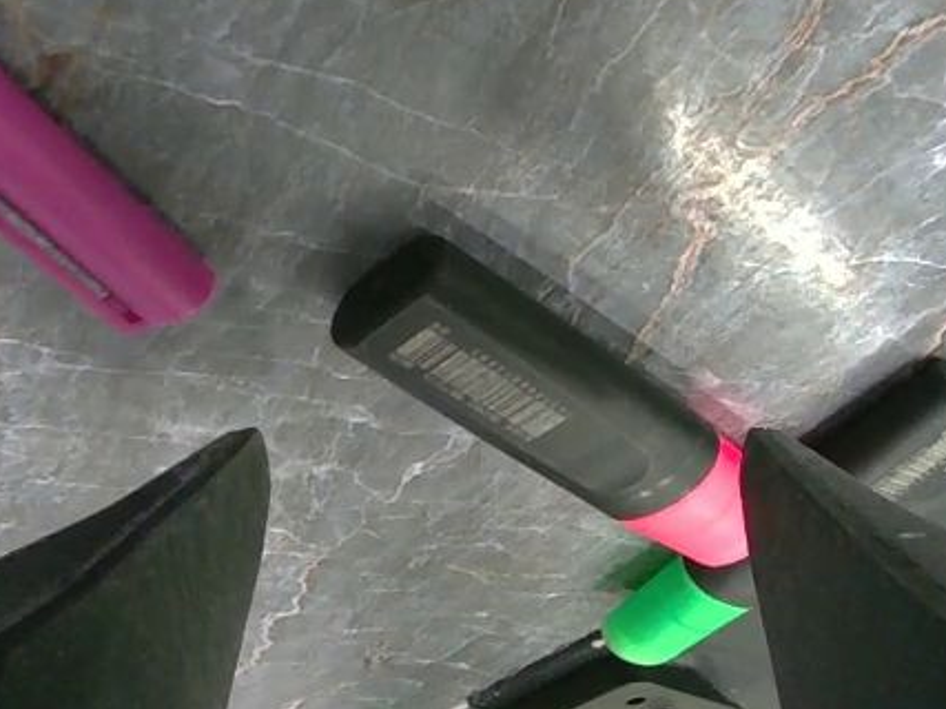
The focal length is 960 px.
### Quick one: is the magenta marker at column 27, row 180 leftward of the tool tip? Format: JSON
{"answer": true}

